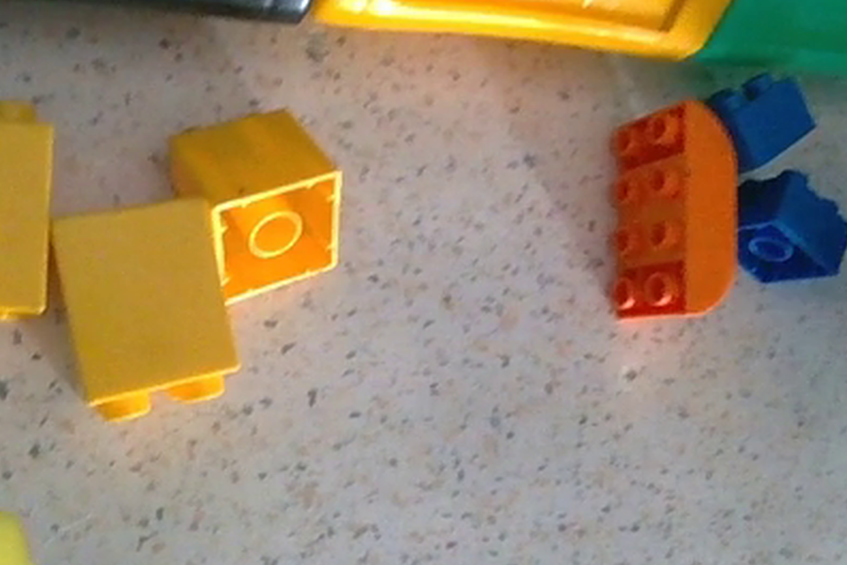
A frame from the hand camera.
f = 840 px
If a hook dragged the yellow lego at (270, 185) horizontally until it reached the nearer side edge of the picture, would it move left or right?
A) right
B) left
B
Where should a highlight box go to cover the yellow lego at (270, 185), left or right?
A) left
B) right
A
